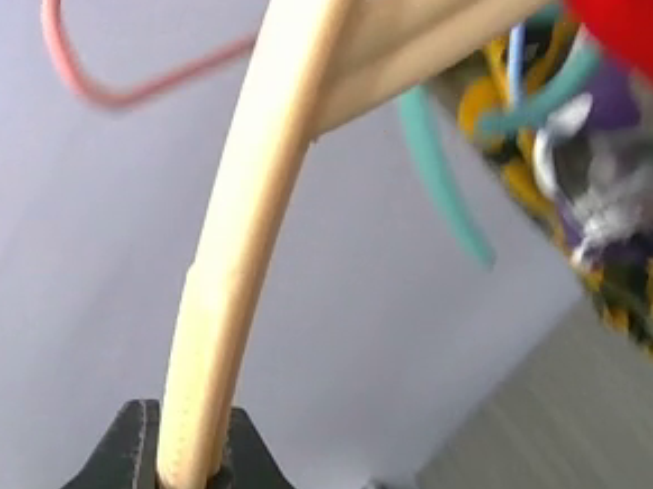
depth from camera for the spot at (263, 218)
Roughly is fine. Looks like 8 cm.
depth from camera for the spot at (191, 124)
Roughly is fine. Looks like 59 cm.
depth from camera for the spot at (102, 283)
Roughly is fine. Looks like 63 cm.
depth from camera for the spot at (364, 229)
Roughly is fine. Looks like 67 cm.
